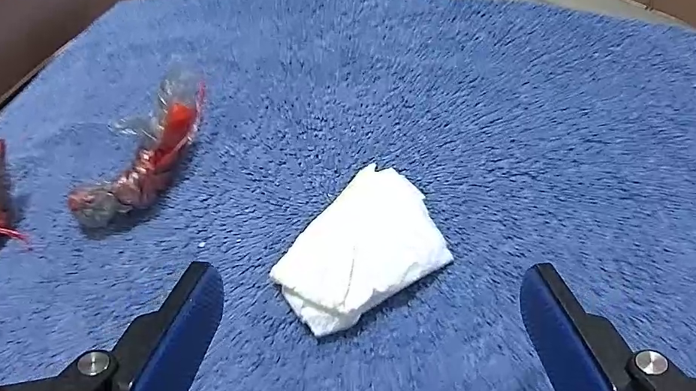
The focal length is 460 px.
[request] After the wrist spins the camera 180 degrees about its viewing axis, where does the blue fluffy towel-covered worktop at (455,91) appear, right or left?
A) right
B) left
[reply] B) left
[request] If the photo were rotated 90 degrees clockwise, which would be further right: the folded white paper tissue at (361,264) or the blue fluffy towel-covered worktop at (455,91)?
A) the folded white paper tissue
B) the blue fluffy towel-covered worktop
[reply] B) the blue fluffy towel-covered worktop
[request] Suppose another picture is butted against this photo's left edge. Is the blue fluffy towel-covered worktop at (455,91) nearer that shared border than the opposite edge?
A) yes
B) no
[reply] B) no
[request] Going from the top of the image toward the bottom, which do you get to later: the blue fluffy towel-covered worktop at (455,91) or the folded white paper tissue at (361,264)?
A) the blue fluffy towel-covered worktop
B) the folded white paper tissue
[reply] B) the folded white paper tissue
